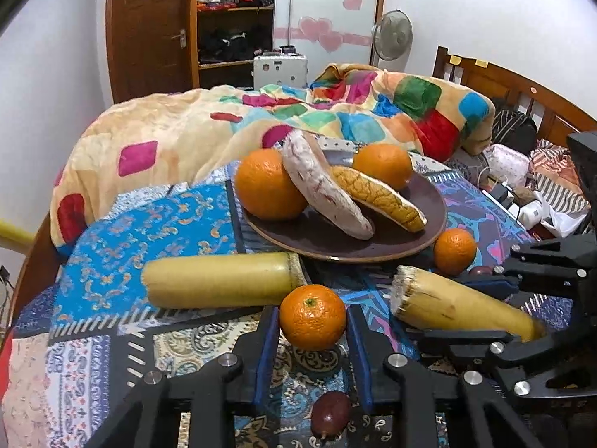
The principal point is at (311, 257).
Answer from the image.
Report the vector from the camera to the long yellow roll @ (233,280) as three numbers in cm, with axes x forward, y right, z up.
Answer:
14.5, -4.7, -1.9
